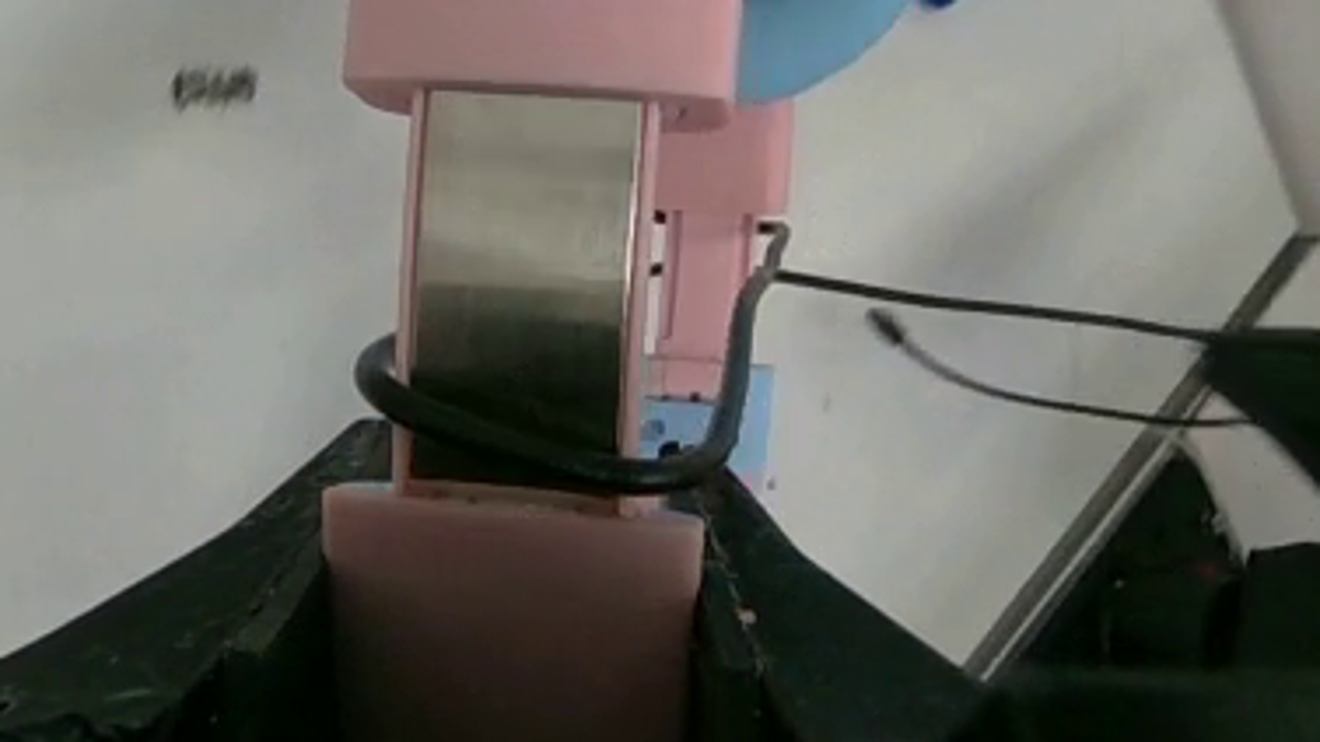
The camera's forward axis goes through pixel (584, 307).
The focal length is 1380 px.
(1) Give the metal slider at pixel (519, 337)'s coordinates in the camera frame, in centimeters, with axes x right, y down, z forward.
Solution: -0.5, 0.2, 10.0
